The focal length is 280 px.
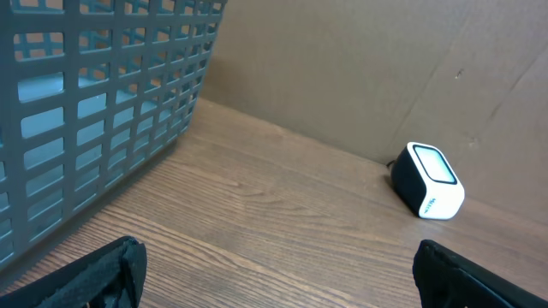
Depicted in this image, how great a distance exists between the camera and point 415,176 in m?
0.474

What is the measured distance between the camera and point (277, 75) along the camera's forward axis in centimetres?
60.0

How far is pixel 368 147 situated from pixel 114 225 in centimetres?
51.1

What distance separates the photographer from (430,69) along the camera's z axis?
0.524 metres

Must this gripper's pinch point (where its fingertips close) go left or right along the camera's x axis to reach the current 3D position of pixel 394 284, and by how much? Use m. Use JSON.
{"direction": "right", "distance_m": 0.143}

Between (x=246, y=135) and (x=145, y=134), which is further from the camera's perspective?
(x=246, y=135)

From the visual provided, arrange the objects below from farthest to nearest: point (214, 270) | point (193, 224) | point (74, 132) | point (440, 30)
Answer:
1. point (440, 30)
2. point (193, 224)
3. point (214, 270)
4. point (74, 132)

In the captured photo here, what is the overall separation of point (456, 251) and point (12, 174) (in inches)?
20.71

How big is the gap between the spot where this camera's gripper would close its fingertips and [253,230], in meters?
0.251

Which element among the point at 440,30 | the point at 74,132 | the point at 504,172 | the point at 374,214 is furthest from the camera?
the point at 504,172

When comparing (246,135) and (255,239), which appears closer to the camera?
(255,239)

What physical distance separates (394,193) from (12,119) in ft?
1.739

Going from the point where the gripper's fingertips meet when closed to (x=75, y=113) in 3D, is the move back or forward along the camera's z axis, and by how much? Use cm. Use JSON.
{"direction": "forward", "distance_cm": 8.7}

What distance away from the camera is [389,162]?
24.58 inches

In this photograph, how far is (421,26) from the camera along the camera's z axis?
19.59 inches

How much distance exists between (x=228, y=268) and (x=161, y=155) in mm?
203

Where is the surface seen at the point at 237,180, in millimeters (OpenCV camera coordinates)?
(-56, 38, 411)

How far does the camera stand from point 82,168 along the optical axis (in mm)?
216

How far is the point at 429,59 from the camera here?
517 millimetres

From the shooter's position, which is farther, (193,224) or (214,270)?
(193,224)

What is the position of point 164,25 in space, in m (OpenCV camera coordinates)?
(-0.095, -0.112, 0.237)

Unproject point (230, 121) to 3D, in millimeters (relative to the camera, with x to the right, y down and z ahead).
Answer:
(-92, -68, 576)

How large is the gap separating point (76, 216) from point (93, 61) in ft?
0.515

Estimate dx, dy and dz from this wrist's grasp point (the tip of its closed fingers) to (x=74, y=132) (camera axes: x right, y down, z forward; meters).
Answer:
(-0.137, -0.049, 0.095)

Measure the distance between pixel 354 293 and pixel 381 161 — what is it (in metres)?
0.384

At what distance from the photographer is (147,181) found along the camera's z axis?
353 millimetres

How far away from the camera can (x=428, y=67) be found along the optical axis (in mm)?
523
